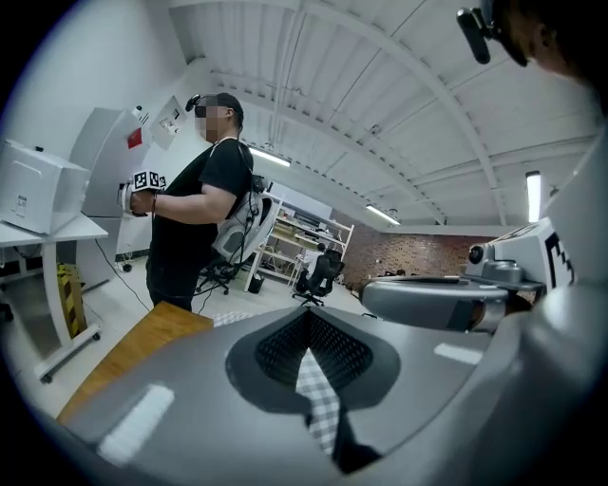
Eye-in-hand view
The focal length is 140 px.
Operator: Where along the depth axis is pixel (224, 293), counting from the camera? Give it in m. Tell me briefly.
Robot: Along the camera's viewing axis, pixel (224, 293) is 1.870 meters out.
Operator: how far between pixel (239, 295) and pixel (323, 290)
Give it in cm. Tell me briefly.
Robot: A straight line from pixel (239, 295) to pixel (323, 290) would be 133.2 centimeters long.
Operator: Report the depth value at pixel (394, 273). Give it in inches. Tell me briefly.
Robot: Along the camera's viewing axis, pixel (394, 273) is 144.3 inches out.
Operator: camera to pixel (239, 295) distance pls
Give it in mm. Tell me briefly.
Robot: In camera coordinates, pixel (239, 295) has a depth of 2028 millimeters.
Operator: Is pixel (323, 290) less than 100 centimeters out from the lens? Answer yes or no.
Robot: No.
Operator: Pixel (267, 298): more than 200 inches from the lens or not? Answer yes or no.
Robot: No.
